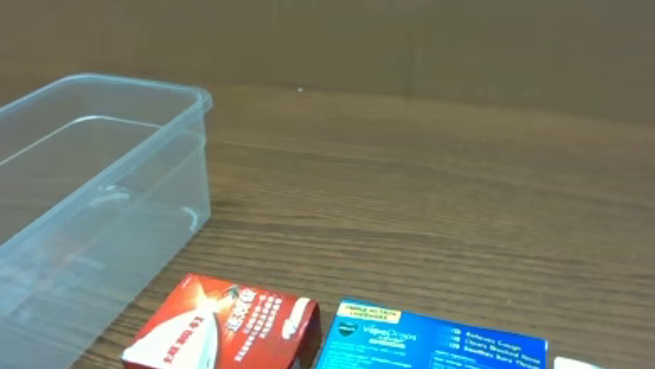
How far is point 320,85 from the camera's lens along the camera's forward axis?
0.654 m

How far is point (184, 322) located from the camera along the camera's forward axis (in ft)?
0.968

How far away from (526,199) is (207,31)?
42.1cm

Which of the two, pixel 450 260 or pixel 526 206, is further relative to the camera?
pixel 526 206

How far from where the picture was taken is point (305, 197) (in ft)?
1.486

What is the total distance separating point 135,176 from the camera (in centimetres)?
31.8

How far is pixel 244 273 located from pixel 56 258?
0.132 meters

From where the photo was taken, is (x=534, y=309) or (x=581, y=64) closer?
(x=534, y=309)

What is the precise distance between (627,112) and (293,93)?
13.92 inches

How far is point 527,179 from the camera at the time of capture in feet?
1.555

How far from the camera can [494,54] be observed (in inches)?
22.63

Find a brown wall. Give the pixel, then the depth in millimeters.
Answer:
(460, 7), 563 millimeters

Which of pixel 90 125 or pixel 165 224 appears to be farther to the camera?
pixel 90 125

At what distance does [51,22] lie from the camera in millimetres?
726

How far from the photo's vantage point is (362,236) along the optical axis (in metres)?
0.409

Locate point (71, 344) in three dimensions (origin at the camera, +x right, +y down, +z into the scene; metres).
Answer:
(-0.146, 0.091, 0.303)

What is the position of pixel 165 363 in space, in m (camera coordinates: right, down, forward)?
(-0.082, 0.091, 0.270)

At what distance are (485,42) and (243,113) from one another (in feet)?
0.862

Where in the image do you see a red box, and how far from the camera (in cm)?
(224, 349), 27.8 cm
